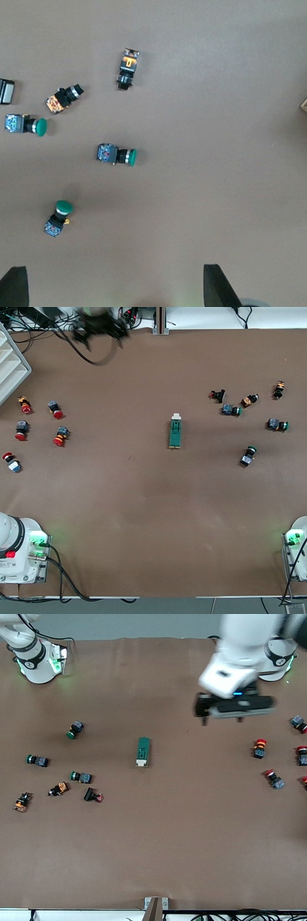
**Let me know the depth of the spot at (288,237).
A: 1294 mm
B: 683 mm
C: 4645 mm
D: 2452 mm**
B: 683 mm

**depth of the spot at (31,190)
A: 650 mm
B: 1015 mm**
A: 650 mm

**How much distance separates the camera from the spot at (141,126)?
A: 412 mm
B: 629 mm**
B: 629 mm

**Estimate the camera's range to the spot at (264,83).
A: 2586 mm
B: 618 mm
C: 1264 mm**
B: 618 mm

